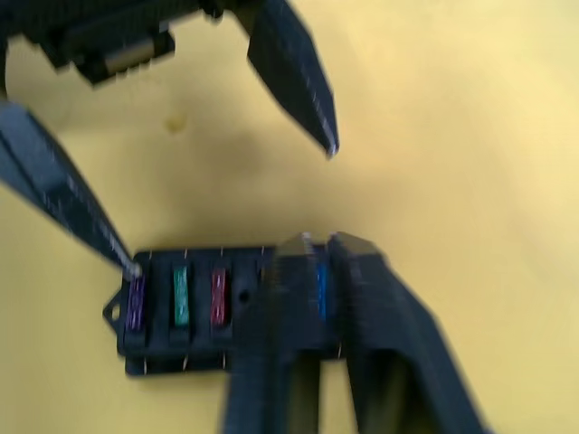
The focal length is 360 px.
Along the camera's viewing axis, the surface at 198,359 is 13.4 centimetres out.
Along the camera's viewing axis, the surface at 94,75 is 12.7 centimetres out.
Along the camera's viewing axis, the surface at 23,166 is 9.3 centimetres out.
Along the camera's viewing axis, the surface at 263,28 is 11.7 centimetres out.
Along the camera's viewing axis, the surface at 238,290 is 13.9 centimetres out.
